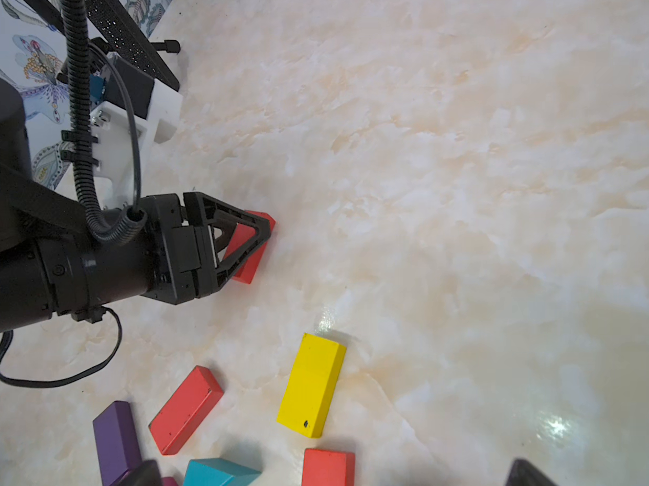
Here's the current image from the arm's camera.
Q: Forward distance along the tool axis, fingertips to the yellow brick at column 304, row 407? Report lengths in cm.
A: The yellow brick at column 304, row 407 is 11.5 cm ahead.
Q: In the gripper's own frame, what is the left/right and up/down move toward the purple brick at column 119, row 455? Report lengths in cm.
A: The alignment correction needed for the purple brick at column 119, row 455 in the gripper frame is 17.7 cm to the left and 15.9 cm down.
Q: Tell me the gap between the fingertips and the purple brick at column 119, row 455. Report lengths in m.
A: 0.274 m.
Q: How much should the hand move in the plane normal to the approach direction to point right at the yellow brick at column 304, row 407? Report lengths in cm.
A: The gripper should go 2.1 cm to the left and 8.7 cm down.
